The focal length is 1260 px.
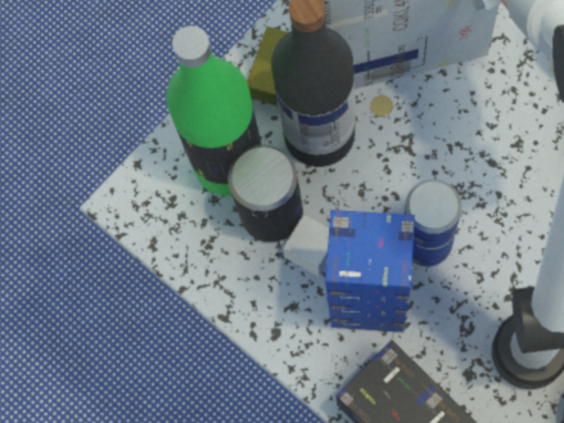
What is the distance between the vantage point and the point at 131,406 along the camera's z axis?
220.5 centimetres

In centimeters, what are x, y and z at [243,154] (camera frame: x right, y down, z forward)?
(-3.7, -5.4, 120.1)

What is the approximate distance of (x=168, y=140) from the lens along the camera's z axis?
1.341m

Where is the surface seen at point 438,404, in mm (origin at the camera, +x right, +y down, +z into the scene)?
(147, 181, 1171)

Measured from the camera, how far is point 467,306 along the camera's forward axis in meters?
1.268

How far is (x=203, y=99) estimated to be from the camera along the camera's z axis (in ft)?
3.633

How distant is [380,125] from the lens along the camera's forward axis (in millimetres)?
1330

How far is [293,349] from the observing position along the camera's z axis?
126.7 centimetres

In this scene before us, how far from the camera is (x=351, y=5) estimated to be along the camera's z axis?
115.1 centimetres

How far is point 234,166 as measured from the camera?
119.8cm

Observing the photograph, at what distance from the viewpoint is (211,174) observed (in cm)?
125.4
